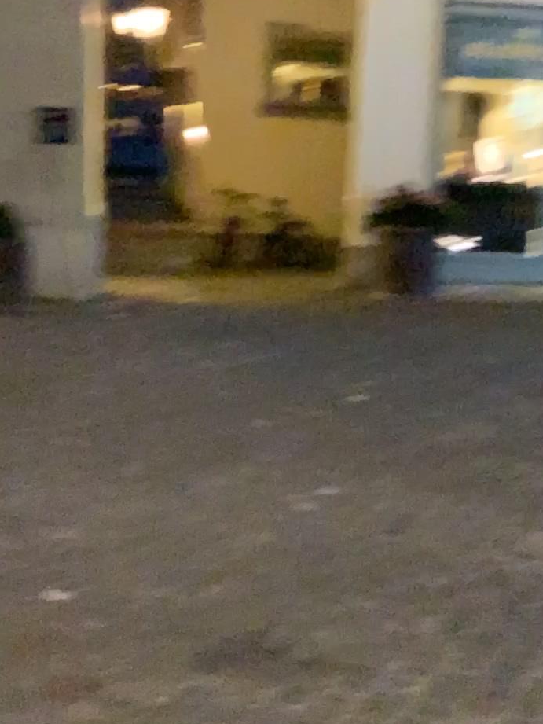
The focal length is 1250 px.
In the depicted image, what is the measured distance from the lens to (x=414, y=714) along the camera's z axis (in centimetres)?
294

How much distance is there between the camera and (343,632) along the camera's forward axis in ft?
11.3

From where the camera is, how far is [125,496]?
4.64 metres

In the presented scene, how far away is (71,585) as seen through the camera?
3713mm

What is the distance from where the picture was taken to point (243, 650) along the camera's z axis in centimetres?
329

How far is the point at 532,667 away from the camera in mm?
3260
